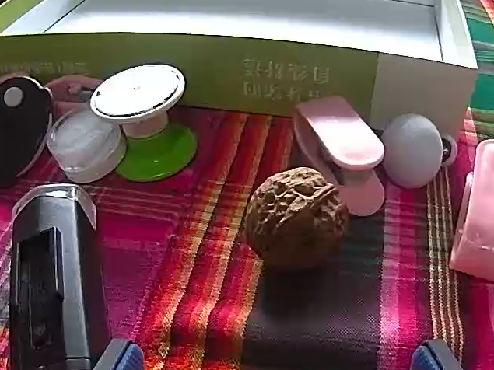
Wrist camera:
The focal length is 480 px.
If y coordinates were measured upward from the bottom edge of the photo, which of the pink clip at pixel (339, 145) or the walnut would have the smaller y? the walnut
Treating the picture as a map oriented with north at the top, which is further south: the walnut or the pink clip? the walnut
